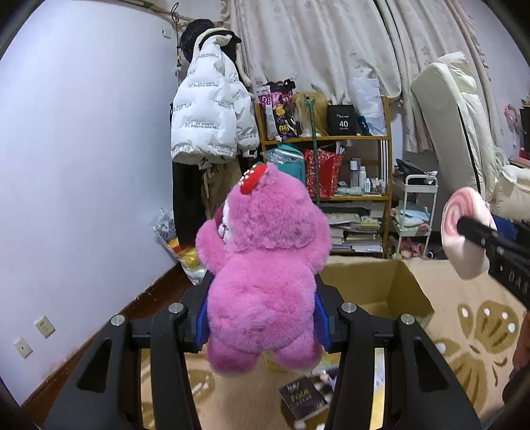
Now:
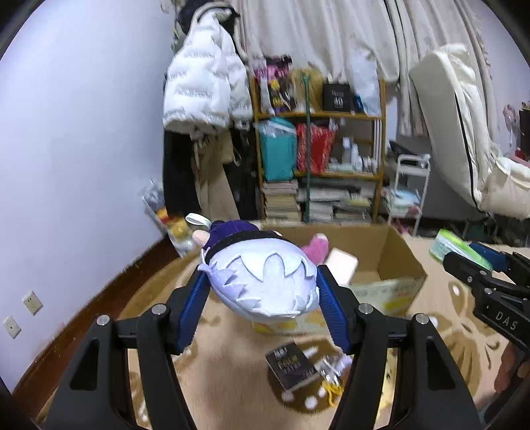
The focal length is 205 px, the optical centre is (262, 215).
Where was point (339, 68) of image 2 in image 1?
[342, 89]
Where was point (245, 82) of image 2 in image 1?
[251, 109]
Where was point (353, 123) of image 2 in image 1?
[359, 144]
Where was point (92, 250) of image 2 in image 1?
[104, 279]
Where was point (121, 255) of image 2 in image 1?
[133, 283]
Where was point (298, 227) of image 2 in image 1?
hidden
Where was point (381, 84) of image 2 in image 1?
[384, 101]
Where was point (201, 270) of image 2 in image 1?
moved
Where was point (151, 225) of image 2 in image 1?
[163, 253]
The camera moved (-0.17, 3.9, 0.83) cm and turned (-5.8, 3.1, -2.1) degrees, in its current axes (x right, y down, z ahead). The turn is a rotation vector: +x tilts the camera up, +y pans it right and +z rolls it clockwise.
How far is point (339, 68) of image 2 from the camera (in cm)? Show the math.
In image 1: (342, 89)
Lens distortion: too large to triangulate
Estimated depth: about 86.9 cm
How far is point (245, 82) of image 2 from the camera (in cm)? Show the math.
In image 1: (251, 109)
Lens distortion: too large to triangulate
Estimated depth: about 84.6 cm
